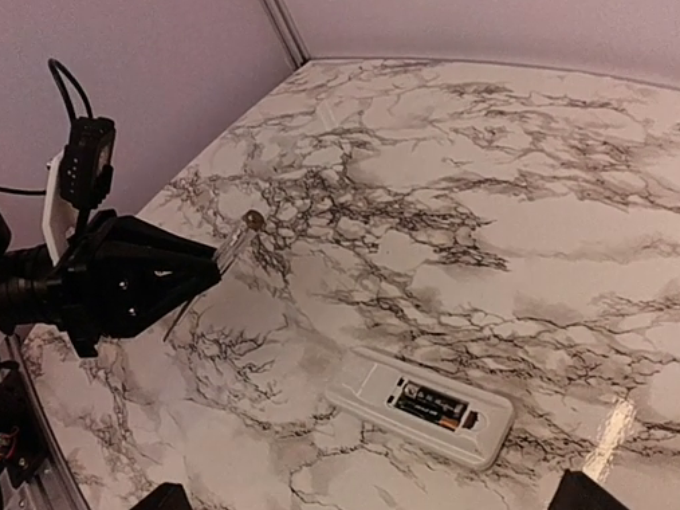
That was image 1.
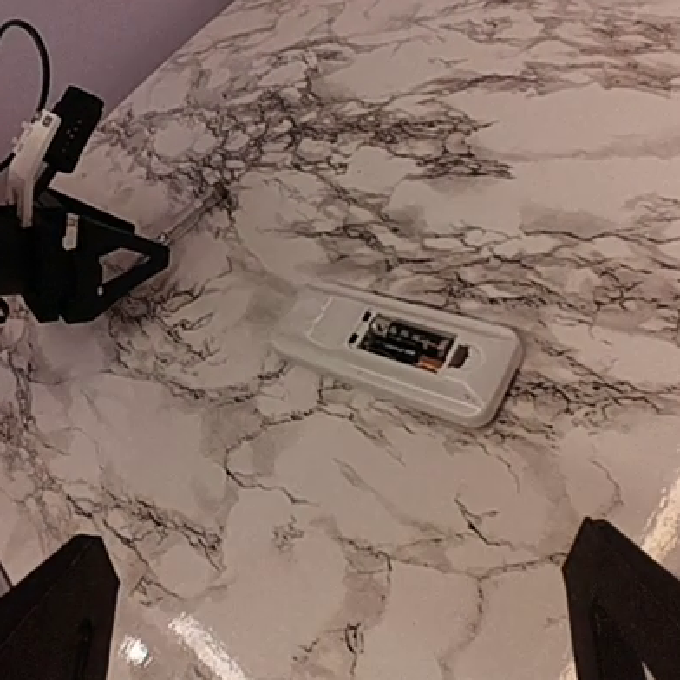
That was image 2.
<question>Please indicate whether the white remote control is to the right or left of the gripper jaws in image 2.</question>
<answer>right</answer>
